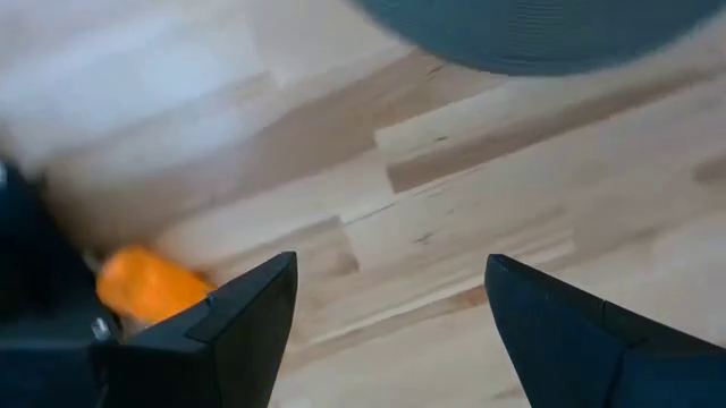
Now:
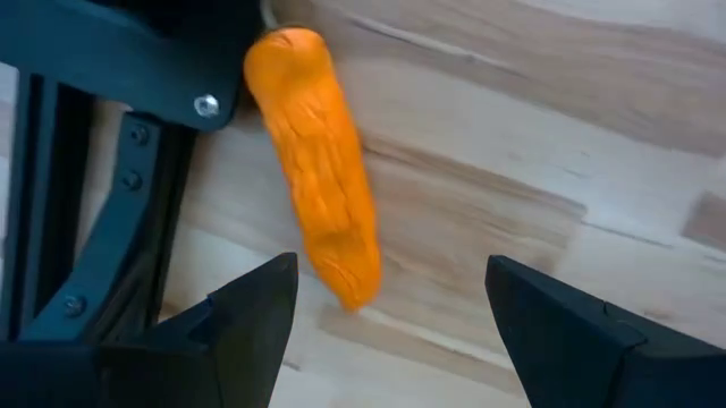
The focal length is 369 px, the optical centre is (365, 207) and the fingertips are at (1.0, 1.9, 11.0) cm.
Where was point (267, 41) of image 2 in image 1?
[100, 280]
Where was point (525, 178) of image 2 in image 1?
[296, 228]
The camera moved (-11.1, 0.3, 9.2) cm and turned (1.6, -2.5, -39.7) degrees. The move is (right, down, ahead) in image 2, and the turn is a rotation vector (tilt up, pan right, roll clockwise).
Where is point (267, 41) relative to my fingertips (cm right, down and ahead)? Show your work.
In image 1: (100, 280)
Lens distortion: small
Without the rotation = (100, 280) rotated by (-1.6, 2.5, 39.7) degrees = (134, 112)
Shift in x = 134 − 267 = -133 px
Pixels from centre = 134 − 365 = -231 px
Depth = (focal length × move right − pixels from centre × move ahead) ÷ shift = (369 × (-11.1) − (-231) × 9.2) ÷ (-133) = (-4095.9 − (-2125.2)) ÷ (-133) = -1970.7 ÷ (-133) = 14.8 cm
Right of the camera = (x − centre x) × depth ÷ focal length = (267 − 365) × 14.8 ÷ 369 = -3.9 cm
Down from the camera = (y − centre y) × depth ÷ focal length = (41 − 207) × 14.8 ÷ 369 = -6.7 cm
From the fingertips = (right, down, depth) − fingertips = (-3.9, -6.7, 14.8) − (1.0, 1.9, 11.0) = (-4.9, -8.6, 3.8) cm
Between the fingers? no
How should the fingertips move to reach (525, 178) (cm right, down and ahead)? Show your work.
In image 1: (296, 228)
Lens distortion: small
Without the rotation = (296, 228) rotated by (-1.6, 2.5, 39.7) degrees = (310, 194)
Shift in x = 310 − 525 = -215 px
Pixels from centre = 310 − 365 = -55 px
Depth = (focal length × move right − pixels from centre × move ahead) ÷ shift = (369 × (-11.1) − (-55) × 9.2) ÷ (-215) = (-4095.9 − (-506)) ÷ (-215) = -3589.9 ÷ (-215) = 16.7 cm
Right of the camera = (x − centre x) × depth ÷ focal length = (525 − 365) × 16.7 ÷ 369 = 7.2 cm
Down from the camera = (y − centre y) × depth ÷ focal length = (178 − 207) × 16.7 ÷ 369 = -1.3 cm
From the fingertips = (right, down, depth) − fingertips = (7.2, -1.3, 16.7) − (1.0, 1.9, 11.0) = (6.2, -3.2, 5.7) cm
Between the fingers? no
